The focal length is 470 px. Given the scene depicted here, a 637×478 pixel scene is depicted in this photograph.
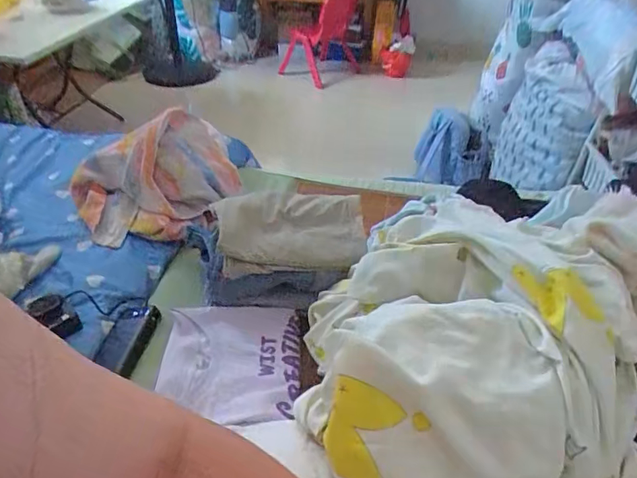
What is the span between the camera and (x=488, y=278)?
23.02 inches

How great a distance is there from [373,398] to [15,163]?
128.0 centimetres

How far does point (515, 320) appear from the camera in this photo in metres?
0.49

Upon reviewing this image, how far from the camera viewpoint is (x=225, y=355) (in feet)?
2.44

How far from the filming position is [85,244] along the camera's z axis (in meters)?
0.99

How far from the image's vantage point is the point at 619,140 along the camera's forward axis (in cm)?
132.3

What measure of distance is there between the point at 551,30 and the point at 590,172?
0.68 m

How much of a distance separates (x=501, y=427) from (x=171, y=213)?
0.76 metres

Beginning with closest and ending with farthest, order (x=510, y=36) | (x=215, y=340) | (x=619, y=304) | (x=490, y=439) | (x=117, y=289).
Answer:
(x=490, y=439), (x=619, y=304), (x=215, y=340), (x=117, y=289), (x=510, y=36)

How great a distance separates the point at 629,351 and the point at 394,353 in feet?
0.87

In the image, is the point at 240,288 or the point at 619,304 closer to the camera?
the point at 619,304

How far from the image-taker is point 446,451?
0.40m

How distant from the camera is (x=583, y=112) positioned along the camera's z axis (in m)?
1.43

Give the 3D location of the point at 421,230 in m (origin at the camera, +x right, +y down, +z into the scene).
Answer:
(0.143, -0.012, 0.657)

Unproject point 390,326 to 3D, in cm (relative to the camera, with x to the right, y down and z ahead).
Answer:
(7.3, 8.7, 47.5)

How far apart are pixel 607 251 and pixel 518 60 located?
1595 mm

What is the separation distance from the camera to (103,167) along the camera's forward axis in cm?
107.6

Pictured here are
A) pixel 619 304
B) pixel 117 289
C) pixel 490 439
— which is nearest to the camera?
pixel 490 439

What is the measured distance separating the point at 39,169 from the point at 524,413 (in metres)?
1.29

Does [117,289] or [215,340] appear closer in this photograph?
[215,340]

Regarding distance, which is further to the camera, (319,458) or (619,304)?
(619,304)

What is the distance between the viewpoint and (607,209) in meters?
0.78

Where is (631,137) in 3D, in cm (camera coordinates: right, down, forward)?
(85.6, -27.9, 129.2)
